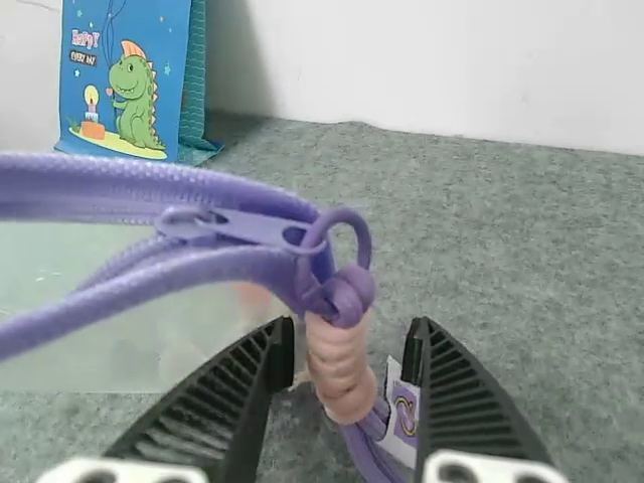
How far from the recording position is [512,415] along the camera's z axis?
8.6 centimetres

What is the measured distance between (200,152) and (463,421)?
1.422 feet

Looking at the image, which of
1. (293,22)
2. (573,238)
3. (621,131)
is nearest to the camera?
(573,238)

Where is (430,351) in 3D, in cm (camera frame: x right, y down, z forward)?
(2.4, 2.7, 11.1)

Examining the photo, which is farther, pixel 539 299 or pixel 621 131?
pixel 621 131

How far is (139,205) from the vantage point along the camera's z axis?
9.7cm

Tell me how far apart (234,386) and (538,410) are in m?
0.183

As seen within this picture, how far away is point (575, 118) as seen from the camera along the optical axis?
0.357 m

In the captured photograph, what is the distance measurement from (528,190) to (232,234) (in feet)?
0.988

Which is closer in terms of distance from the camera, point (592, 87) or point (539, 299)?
point (539, 299)

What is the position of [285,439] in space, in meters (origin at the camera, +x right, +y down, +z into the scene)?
(-0.024, 0.104, 0.239)

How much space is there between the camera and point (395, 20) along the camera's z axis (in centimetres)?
37.7

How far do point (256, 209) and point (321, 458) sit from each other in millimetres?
174

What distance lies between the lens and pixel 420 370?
4.31 inches

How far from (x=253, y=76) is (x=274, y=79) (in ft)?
0.091

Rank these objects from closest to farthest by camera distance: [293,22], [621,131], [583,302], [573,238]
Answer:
[583,302] → [573,238] → [621,131] → [293,22]

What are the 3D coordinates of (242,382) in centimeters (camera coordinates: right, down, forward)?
(-2.0, 3.1, 10.1)

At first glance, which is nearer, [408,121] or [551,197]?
[551,197]

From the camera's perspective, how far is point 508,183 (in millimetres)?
354

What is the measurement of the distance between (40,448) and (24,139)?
87.2cm

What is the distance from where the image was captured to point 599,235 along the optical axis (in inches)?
11.74

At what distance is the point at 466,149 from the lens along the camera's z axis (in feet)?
1.304

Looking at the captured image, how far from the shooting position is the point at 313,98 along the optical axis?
1.552ft
